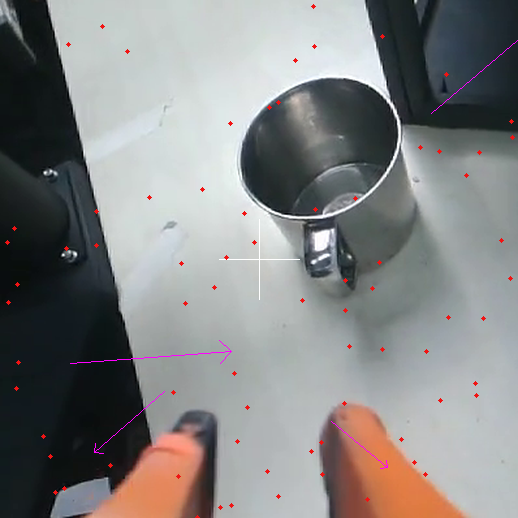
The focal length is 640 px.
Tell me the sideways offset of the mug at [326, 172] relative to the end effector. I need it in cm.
I'd say 3.3 centimetres right.
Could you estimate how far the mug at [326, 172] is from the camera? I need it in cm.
Estimated at 39.5 centimetres.
